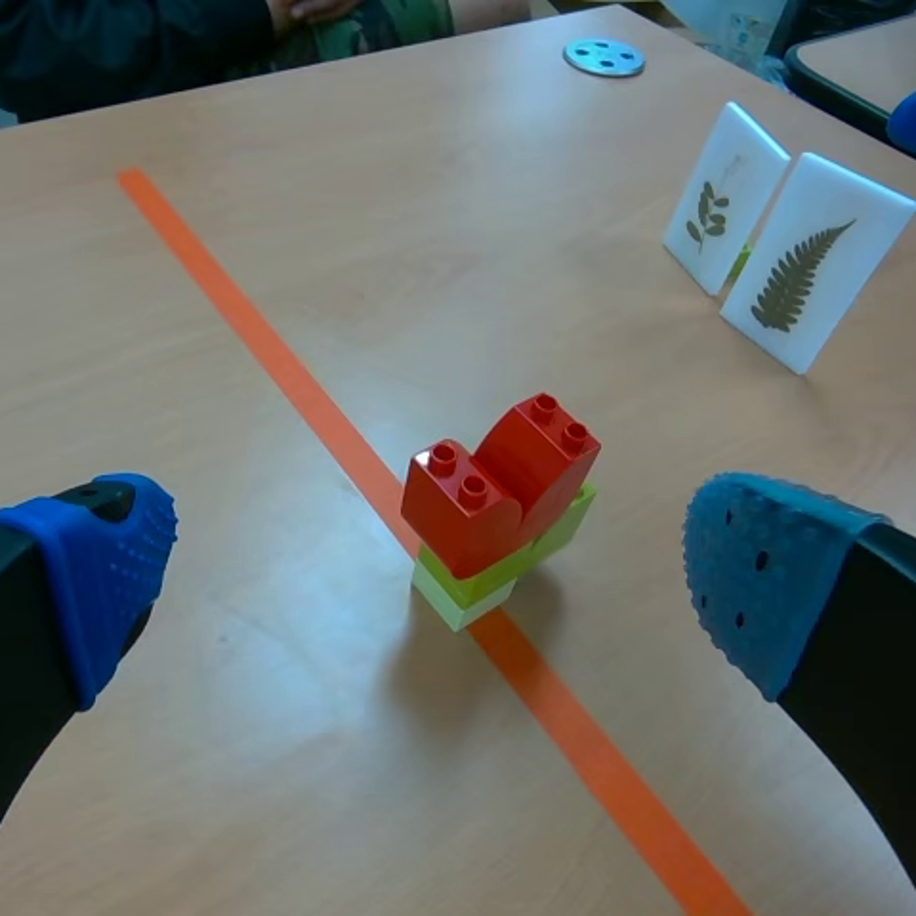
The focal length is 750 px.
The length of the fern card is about 10.0 centimeters.
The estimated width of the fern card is 6.2 centimeters.
